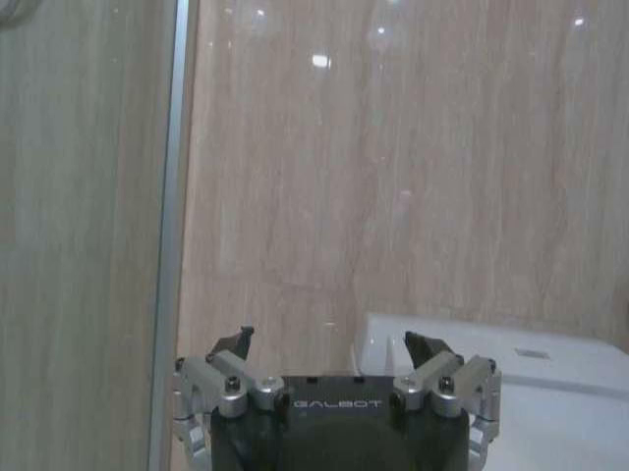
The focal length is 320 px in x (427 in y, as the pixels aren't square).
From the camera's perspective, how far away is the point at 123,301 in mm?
629

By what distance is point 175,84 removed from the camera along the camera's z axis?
2.117 feet

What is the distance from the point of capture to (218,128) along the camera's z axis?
675 mm

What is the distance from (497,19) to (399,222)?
15.01 inches

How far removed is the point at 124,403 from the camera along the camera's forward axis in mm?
638

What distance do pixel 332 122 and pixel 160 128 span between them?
1.142ft

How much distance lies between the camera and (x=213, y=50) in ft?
2.227

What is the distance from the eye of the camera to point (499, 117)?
0.667m

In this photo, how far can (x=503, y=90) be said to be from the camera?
666mm

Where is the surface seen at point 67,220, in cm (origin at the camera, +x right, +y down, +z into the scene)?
(-50.0, -3.1, 65.0)

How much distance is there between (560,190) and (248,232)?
653 millimetres

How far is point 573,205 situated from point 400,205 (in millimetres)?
354

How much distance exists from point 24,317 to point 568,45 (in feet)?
3.922

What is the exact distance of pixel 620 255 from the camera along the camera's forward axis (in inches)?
25.23

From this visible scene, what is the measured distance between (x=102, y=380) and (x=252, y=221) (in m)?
0.371

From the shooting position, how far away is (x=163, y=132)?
63.8 cm

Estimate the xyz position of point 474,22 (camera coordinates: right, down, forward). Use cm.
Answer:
(33.9, -34.8, 67.0)

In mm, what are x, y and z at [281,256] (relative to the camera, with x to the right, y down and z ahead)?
(-69, 25, 674)
